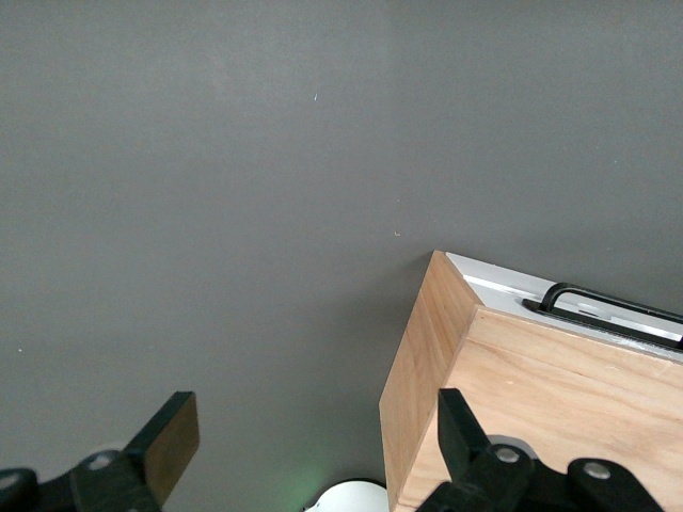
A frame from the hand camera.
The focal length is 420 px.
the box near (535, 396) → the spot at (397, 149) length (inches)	12.9
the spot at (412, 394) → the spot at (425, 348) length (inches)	2.2
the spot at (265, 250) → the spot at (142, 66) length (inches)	10.8
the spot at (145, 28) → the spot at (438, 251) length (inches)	18.2
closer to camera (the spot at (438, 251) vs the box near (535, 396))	box near (535, 396)
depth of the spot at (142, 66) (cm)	51.1
